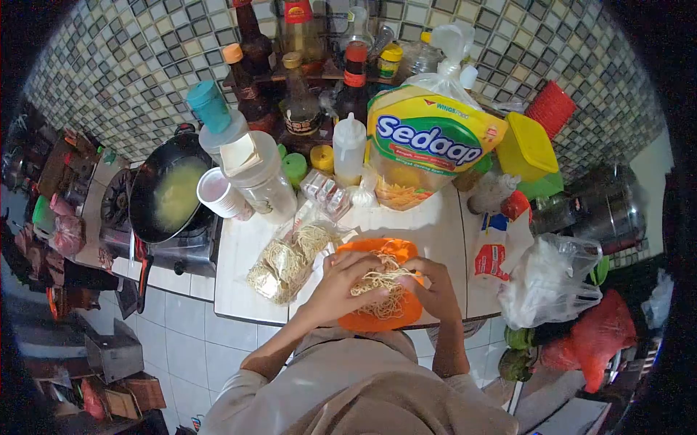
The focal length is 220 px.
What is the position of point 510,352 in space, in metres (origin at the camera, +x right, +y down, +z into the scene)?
(1.224, 0.921, 1.046)

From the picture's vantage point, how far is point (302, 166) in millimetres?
428

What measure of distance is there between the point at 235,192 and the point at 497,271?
1.790 ft

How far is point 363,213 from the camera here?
49.5 centimetres

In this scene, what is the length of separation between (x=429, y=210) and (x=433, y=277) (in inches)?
9.73

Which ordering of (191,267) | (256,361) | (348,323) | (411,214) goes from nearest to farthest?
(256,361)
(348,323)
(411,214)
(191,267)

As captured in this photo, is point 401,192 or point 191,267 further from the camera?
point 191,267

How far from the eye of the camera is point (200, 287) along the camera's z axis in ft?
2.062

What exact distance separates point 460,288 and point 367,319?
0.761ft

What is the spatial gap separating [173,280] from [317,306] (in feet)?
2.182

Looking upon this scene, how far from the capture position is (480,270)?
0.417m

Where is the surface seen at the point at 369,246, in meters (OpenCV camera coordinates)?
(0.056, 0.042, 0.413)

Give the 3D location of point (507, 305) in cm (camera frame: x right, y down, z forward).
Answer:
(40.2, 19.5, 39.7)

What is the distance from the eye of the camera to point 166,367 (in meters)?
1.102

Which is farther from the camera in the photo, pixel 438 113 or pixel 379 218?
pixel 379 218

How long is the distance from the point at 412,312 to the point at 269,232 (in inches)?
13.60

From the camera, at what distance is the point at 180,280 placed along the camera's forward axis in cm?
62.9

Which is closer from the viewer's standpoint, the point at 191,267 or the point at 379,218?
the point at 379,218

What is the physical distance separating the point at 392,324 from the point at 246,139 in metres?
0.411

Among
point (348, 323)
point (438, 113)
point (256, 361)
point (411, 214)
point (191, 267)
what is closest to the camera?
point (438, 113)

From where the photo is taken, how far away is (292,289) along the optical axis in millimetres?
412

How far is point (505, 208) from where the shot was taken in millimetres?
447

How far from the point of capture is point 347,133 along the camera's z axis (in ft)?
1.084
